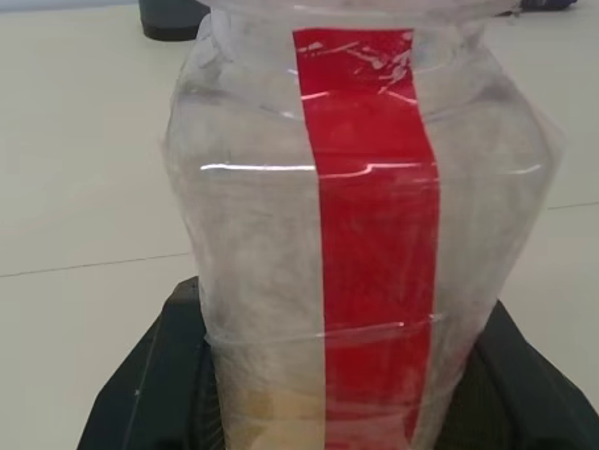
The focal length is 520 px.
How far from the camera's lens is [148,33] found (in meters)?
0.44

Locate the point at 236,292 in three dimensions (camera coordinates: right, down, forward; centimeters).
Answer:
(-0.7, 0.8, 6.2)

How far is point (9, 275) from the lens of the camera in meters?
0.22

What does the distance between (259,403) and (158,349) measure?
15 mm

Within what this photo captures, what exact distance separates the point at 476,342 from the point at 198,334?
0.117ft

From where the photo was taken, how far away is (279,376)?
63 mm

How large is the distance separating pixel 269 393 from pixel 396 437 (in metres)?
0.02

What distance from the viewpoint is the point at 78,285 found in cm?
21.4

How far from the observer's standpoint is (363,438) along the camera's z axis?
66 millimetres

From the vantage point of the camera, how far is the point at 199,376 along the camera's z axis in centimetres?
6.2

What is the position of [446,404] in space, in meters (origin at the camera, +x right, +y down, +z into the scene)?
(0.019, 0.024, 0.069)

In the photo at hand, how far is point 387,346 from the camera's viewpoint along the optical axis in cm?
6.1

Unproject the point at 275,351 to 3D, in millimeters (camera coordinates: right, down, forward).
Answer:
(-3, 15, 63)

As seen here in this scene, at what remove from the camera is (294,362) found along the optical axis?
6.2 centimetres

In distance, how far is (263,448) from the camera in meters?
0.07
